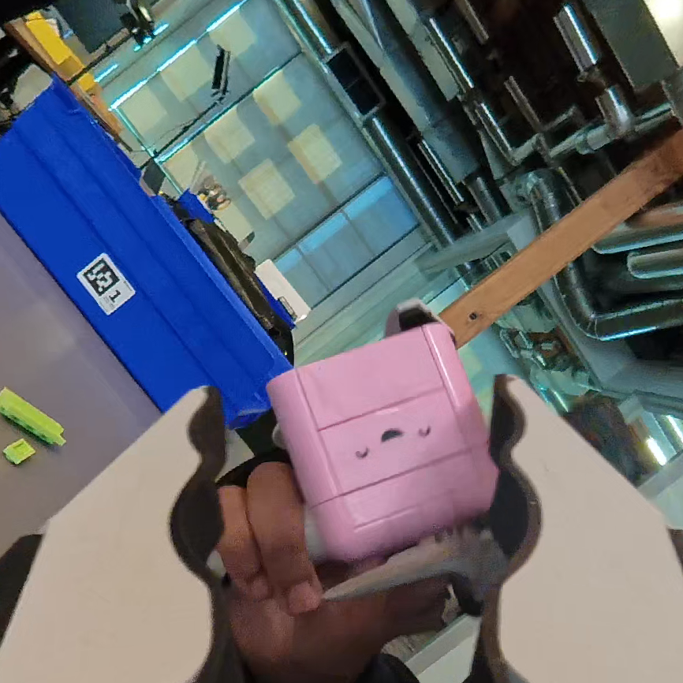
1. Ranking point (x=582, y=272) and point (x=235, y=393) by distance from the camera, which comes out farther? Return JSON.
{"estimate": "point (x=582, y=272)"}
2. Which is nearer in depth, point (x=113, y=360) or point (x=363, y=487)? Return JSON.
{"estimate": "point (x=363, y=487)"}
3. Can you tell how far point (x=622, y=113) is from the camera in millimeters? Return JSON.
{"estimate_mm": 3085}
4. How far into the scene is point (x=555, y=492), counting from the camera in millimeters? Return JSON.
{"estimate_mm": 96}
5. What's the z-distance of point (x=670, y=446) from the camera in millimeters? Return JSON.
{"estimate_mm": 4018}
